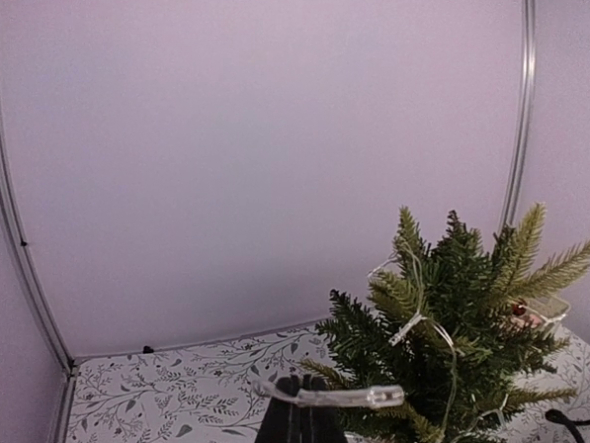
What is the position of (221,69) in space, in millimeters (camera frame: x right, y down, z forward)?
(-122, -252, 514)

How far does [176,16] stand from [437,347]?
1.873 feet

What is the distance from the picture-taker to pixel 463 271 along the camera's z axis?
0.766ft

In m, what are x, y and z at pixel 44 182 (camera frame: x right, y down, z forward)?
(-0.437, -0.068, 0.476)

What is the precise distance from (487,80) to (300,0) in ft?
1.641

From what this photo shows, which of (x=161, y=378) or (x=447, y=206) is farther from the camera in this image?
(x=447, y=206)

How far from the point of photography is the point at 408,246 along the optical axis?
25.6cm

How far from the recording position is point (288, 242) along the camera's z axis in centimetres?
67.2

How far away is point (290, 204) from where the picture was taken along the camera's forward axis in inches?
25.30

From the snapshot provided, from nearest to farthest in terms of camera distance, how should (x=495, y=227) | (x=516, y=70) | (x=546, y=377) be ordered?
(x=546, y=377), (x=516, y=70), (x=495, y=227)

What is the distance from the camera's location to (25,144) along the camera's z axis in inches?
17.34

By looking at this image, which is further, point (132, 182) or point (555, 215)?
point (555, 215)

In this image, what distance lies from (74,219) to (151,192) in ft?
0.513

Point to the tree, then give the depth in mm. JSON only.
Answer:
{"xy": [461, 323], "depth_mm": 240}

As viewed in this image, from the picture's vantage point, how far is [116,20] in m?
0.424

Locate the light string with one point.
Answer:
(332,395)

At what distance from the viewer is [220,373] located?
0.592 m

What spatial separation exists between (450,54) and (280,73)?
396 mm

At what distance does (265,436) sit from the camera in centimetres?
6.3
